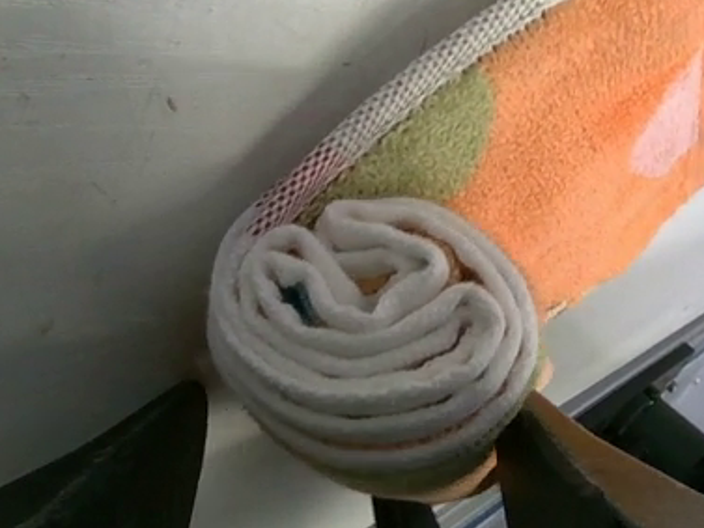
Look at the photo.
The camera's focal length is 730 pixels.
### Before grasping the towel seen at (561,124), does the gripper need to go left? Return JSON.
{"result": false}

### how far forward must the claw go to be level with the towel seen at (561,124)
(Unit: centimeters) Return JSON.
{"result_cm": 2.9}

